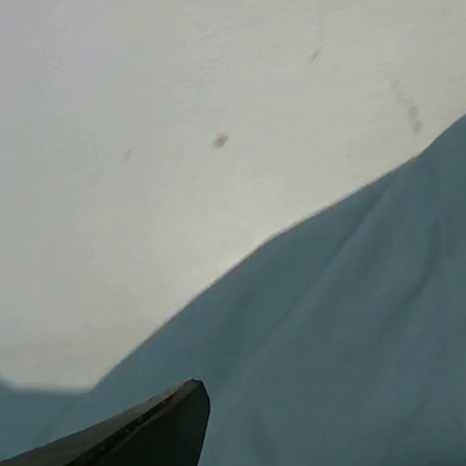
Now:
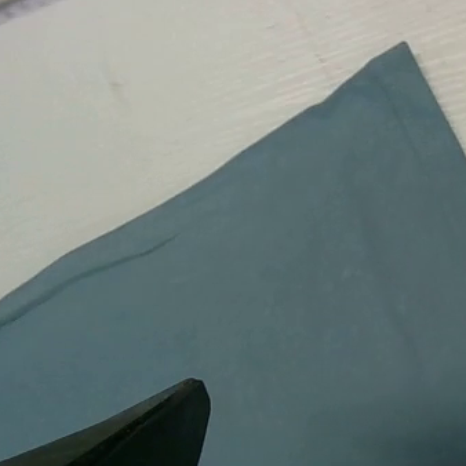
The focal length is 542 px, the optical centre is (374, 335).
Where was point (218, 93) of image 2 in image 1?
out of view
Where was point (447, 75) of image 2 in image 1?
out of view
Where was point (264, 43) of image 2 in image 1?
out of view
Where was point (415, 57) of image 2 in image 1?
out of view
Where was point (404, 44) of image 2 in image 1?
out of view
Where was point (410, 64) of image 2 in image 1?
out of view
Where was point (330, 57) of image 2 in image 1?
out of view
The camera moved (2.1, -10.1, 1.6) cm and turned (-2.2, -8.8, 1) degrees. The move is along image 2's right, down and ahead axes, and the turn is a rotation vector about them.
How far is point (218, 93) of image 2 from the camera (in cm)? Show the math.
Match in image 1: out of view, so can't triangulate
Depth by eye ≈ 31.0 cm
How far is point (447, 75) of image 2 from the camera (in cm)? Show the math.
Match in image 1: out of view, so can't triangulate
Depth by eye ≈ 28.2 cm
